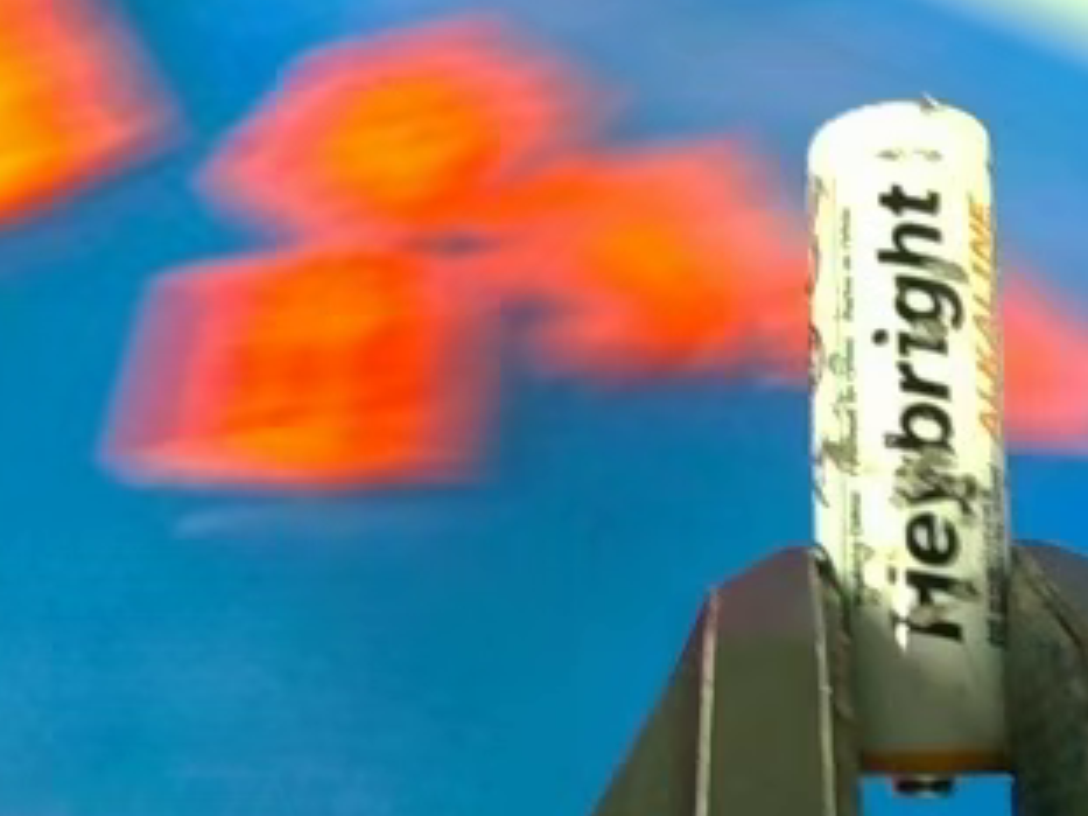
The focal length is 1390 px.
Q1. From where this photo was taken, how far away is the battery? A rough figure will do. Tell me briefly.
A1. Depth: 98 mm.

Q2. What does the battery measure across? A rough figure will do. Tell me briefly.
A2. 13 mm

